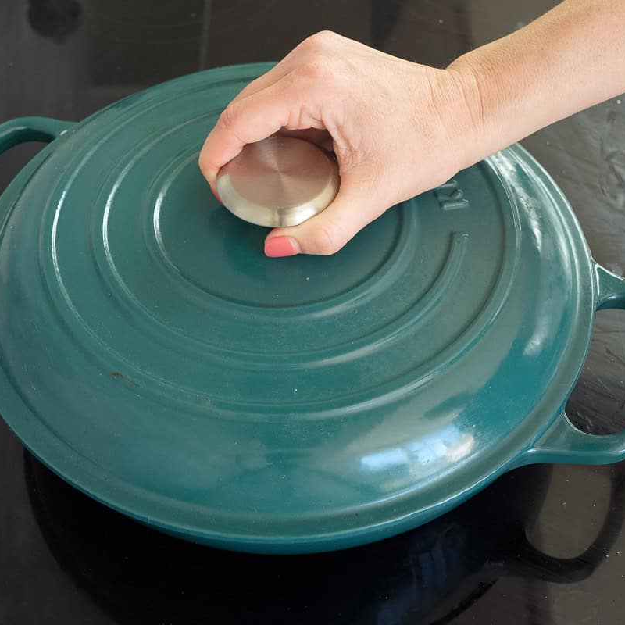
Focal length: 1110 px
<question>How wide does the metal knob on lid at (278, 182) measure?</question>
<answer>5.7 cm</answer>
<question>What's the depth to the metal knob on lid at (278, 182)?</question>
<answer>51.4 cm</answer>
